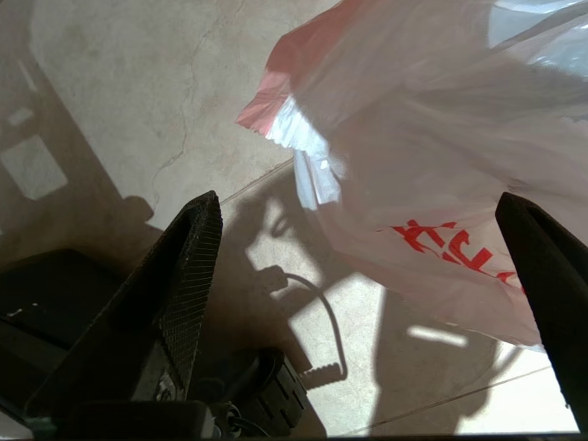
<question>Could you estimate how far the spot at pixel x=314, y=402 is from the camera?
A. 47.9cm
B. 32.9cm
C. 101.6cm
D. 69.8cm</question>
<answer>A</answer>
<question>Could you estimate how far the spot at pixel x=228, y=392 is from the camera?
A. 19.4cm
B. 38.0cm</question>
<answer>B</answer>
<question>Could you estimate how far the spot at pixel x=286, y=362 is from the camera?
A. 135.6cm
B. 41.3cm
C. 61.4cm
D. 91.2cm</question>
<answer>B</answer>
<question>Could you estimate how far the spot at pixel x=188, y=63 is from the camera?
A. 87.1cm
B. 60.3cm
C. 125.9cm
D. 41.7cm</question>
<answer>D</answer>
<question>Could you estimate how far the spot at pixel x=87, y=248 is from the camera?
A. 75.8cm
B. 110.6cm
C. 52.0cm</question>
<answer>C</answer>
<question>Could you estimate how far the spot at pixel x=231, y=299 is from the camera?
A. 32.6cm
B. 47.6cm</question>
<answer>B</answer>
